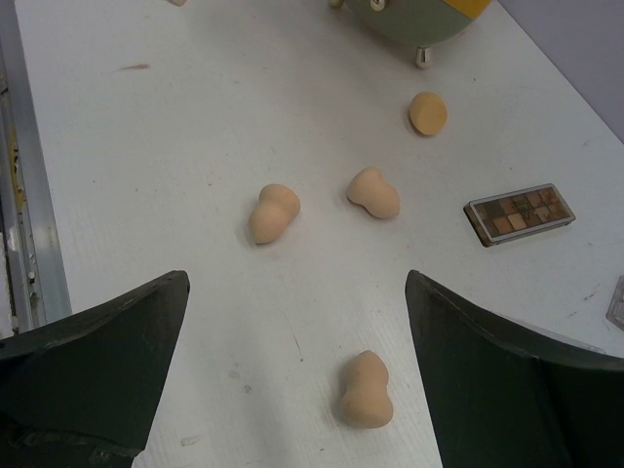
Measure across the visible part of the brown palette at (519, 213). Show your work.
Actual size ≈ 5.2 cm
Endpoints: (513, 192), (525, 235)
Size in the image = √((525 - 513)² + (235 - 192)²) = 45 px
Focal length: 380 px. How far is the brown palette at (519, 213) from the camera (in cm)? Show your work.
Distance from the camera = focal length · actual size / size in the image = 380 · 5.2 / 45 = 43.9 cm
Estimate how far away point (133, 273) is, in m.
0.315
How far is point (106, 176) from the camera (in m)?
0.350
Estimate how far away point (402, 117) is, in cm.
46.5
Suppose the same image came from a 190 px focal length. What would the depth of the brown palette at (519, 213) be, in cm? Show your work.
Distance from the camera = focal length · actual size / size in the image = 190 · 5.2 / 45 = 22.0 cm
